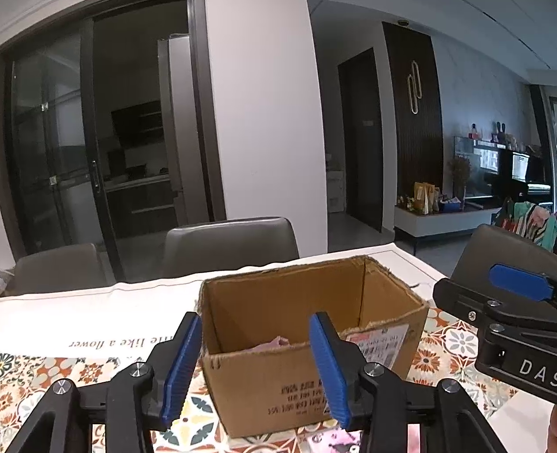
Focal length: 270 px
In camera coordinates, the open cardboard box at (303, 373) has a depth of 22.3 cm.
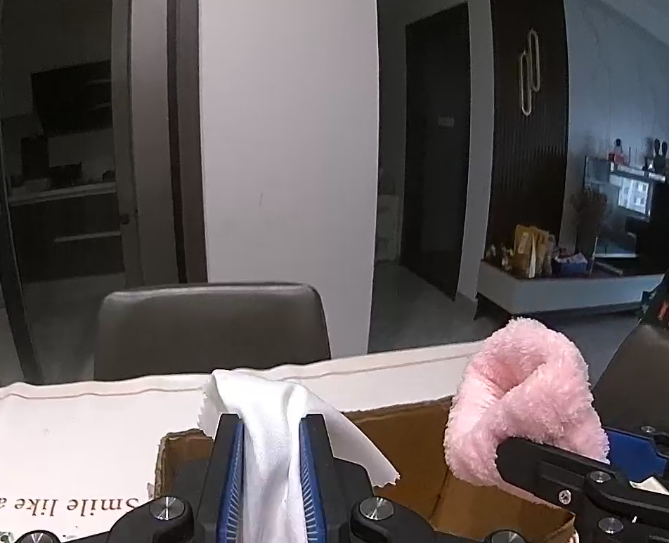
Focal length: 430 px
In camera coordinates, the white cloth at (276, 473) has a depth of 11.5 cm.
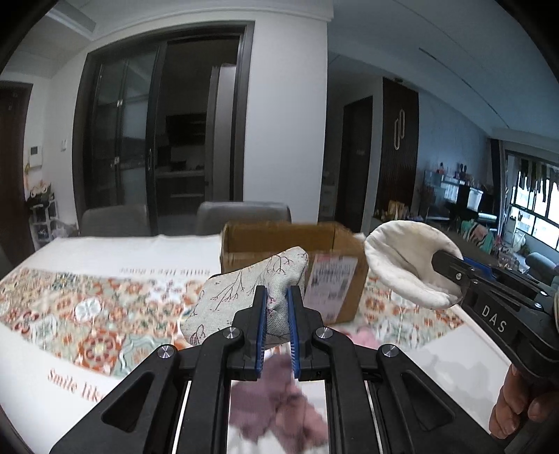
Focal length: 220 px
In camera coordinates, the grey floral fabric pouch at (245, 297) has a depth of 12.6 cm.
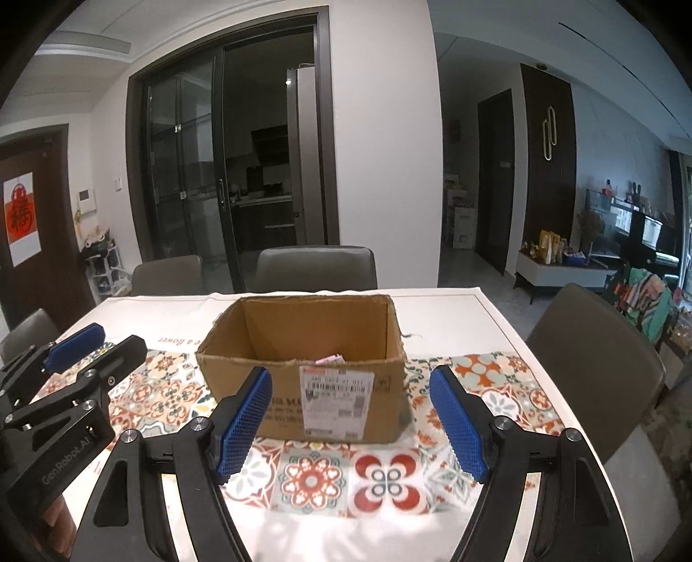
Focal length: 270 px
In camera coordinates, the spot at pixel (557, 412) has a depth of 30.3 cm.
